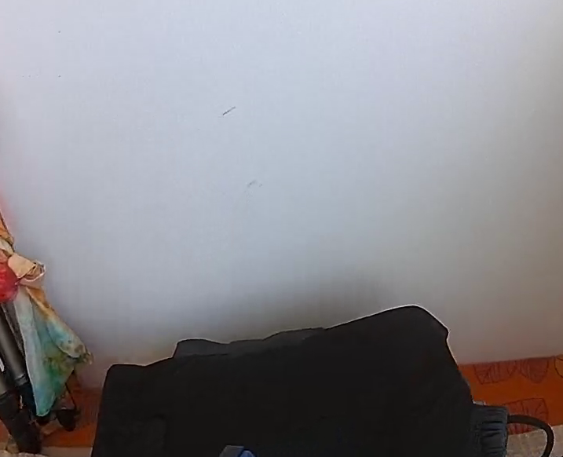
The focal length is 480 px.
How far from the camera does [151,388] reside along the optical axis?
298 mm

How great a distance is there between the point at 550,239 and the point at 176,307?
0.990 ft

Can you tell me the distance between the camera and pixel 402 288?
0.357 metres

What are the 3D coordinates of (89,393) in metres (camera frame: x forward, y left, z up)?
(0.449, 0.205, -0.155)

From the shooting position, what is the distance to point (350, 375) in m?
0.250

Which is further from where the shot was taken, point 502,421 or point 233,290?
point 233,290

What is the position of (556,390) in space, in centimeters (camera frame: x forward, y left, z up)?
(33.2, -22.2, -12.9)

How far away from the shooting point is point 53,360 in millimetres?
376

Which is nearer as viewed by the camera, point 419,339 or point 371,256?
point 419,339

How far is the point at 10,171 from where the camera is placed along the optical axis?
0.359 meters

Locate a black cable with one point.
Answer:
(532,447)

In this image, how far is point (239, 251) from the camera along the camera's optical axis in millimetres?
364

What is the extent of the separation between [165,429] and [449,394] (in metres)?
0.165

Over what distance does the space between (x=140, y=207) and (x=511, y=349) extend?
1.059 feet

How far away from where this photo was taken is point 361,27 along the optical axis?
0.281 meters

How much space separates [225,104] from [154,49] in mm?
65

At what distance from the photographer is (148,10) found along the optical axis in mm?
294

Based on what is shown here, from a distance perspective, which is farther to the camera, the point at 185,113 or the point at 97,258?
the point at 97,258
